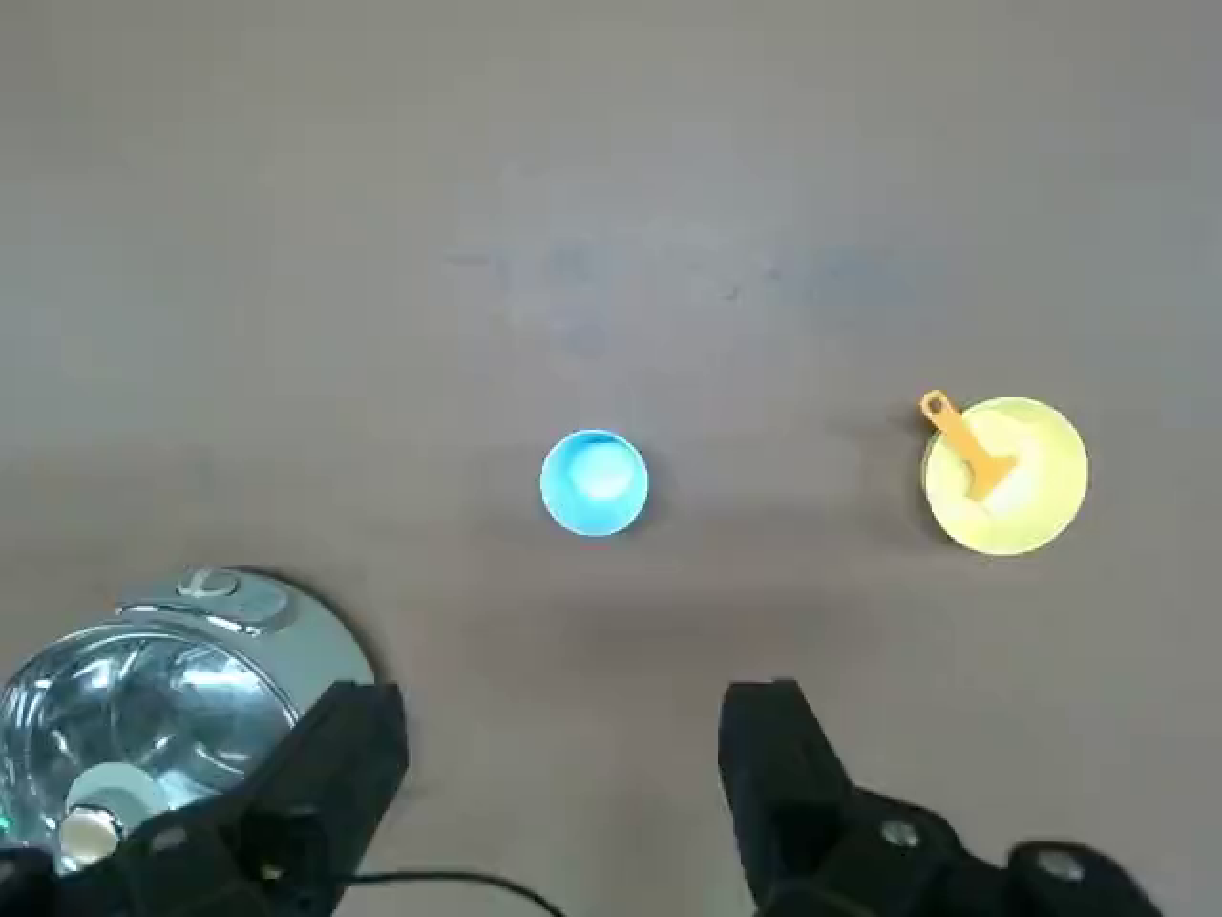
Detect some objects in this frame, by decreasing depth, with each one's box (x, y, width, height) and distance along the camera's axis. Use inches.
blue cup: [540, 430, 109, 107]; 23.6 in
orange spatula: [920, 390, 98, 112]; 22.6 in
yellow bowl: [922, 397, 166, 159]; 22.5 in

